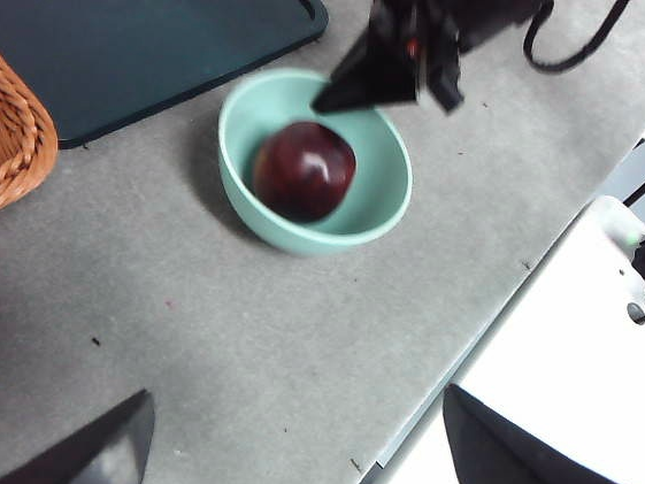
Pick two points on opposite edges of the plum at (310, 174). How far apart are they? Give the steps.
Physical size ≈ 6.1 cm
Edges: (258, 148), (347, 193)
Apparent size = sqrt((347 - 258)^2 + (193 - 148)^2) = 100 px
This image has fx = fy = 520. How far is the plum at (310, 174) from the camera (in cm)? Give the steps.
Depth = focal length * physical size / apparent size = 520 * 6.1 / 100 = 31.7 cm
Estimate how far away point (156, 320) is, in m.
0.29
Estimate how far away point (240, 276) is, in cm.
32.2
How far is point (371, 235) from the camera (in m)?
0.30
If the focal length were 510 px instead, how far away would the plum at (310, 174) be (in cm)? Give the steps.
Depth = focal length * physical size / apparent size = 510 * 6.1 / 100 = 31.1 cm
